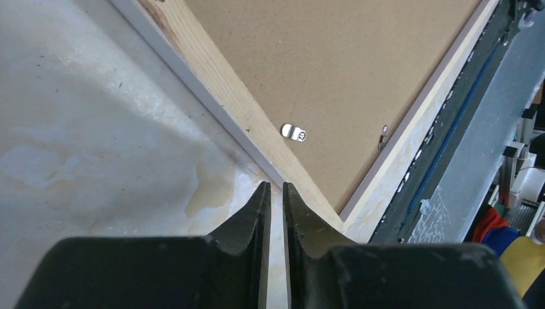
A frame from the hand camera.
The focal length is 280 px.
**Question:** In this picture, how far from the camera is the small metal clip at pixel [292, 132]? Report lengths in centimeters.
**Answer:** 17.0cm

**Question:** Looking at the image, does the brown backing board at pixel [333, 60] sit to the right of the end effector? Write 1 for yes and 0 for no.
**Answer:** 1

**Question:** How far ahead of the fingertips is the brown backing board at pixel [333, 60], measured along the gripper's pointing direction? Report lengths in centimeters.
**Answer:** 7.9cm

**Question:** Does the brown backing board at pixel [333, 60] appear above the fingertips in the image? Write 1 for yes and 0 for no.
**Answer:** 1

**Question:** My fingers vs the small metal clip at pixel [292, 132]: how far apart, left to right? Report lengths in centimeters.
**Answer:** right 0.9cm

